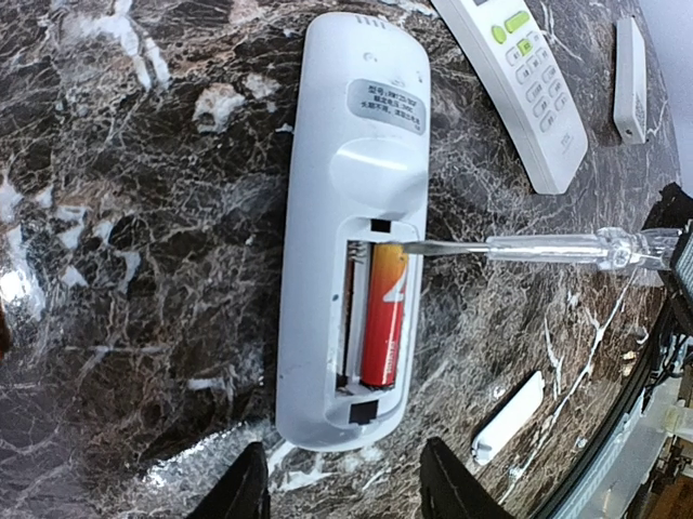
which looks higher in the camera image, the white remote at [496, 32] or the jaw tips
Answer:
The white remote at [496, 32]
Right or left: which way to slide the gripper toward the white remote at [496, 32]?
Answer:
Right
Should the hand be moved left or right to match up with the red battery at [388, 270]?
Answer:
Right
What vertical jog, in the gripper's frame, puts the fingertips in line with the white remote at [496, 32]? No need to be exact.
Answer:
0.12 metres up
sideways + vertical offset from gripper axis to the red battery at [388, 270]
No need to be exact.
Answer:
0.01 metres right, 0.04 metres up
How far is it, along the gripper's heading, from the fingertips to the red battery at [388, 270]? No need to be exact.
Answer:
0.03 metres
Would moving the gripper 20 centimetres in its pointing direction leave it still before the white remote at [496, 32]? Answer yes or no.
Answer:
No
